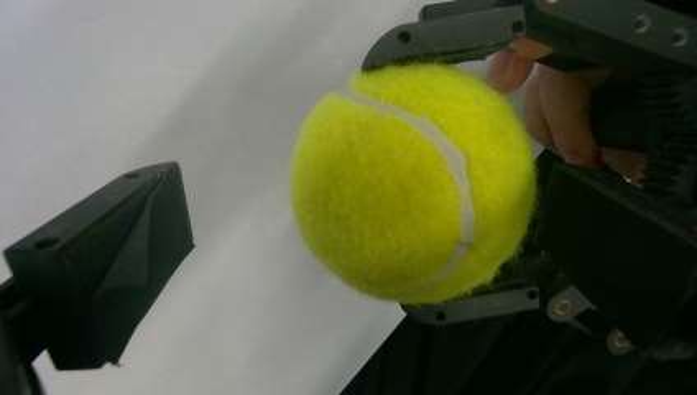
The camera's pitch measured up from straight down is 22 degrees.
